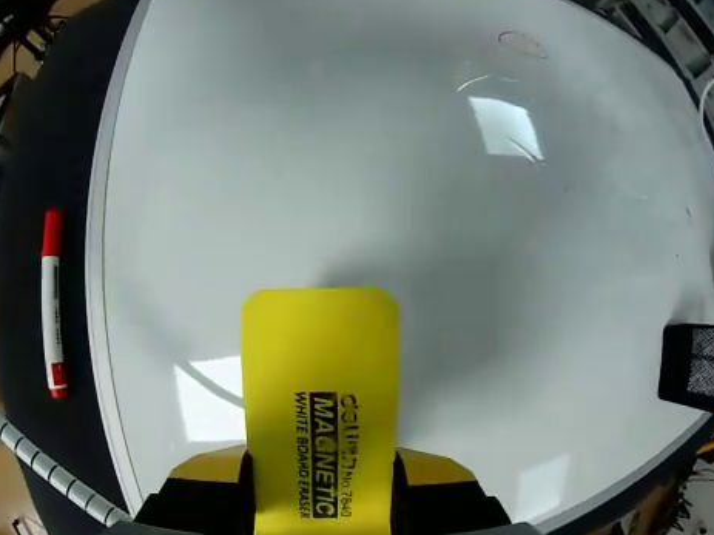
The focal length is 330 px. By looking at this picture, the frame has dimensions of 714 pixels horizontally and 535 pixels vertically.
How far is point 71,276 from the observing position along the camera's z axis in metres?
0.17

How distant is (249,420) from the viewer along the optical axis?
0.274ft

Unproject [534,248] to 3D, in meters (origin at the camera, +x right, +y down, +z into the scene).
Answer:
(0.118, -0.016, 0.194)

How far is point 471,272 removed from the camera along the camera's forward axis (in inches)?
7.35

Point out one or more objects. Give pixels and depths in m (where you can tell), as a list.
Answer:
- black mesh holder (703,363)
- red marker (54,301): 0.157 m
- yellow eraser (318,395): 0.086 m

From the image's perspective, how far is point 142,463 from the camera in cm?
15.0

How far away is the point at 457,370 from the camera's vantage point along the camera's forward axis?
178 millimetres

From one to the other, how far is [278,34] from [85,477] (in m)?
0.38

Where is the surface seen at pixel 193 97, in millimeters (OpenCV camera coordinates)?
(-110, -125, 188)

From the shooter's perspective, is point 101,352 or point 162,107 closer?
point 101,352

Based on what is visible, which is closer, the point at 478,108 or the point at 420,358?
the point at 420,358

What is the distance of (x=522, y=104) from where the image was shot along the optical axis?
0.694ft

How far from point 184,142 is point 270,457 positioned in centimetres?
19.4

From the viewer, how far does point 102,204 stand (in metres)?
0.17

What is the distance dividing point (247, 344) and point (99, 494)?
0.749 feet

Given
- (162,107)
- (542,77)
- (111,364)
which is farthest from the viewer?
(542,77)

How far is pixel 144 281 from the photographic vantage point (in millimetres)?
168

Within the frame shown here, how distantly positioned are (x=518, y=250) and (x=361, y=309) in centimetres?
14.6
